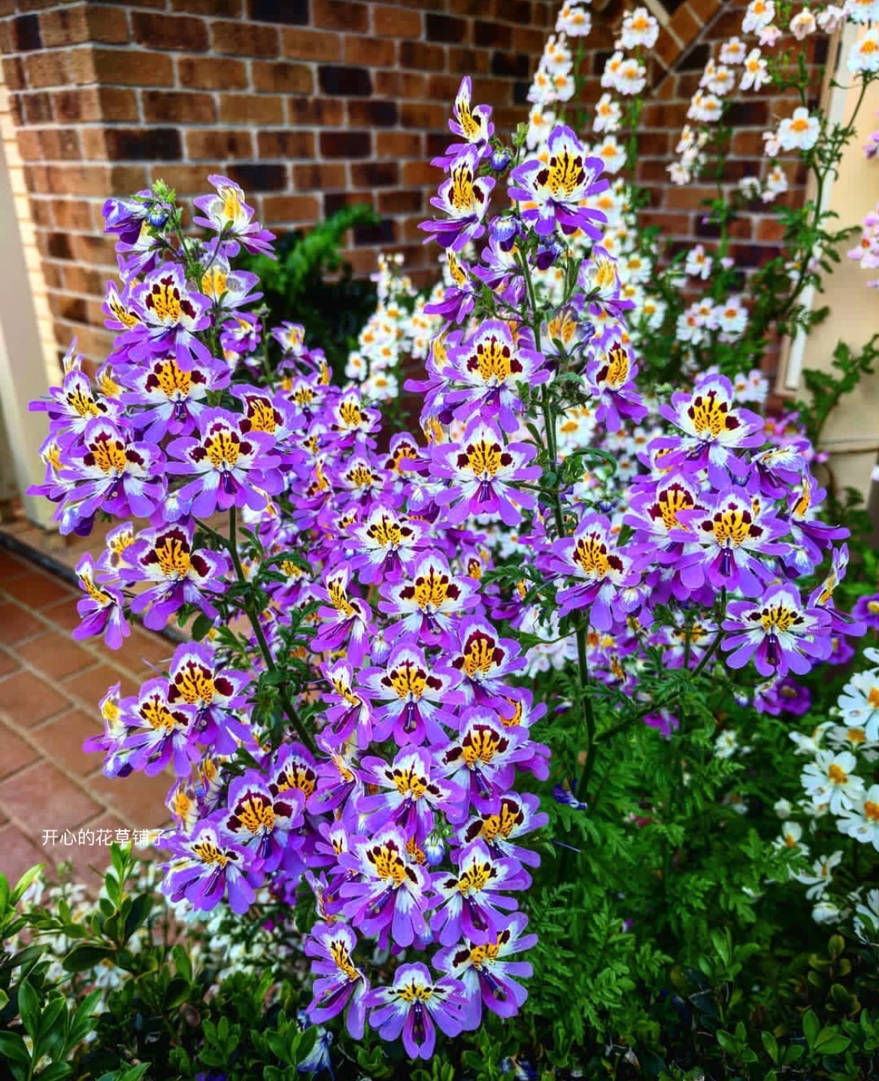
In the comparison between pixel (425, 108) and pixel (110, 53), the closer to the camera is pixel (110, 53).
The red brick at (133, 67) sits 2.23 m from the camera.
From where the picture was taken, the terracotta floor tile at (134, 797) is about 2.09 m away.
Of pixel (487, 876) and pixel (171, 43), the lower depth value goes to pixel (487, 876).
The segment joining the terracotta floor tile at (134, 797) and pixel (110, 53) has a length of 1.47 m.
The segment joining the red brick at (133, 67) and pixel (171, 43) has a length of 0.10 m.
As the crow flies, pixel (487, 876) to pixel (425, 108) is 2.23 m.
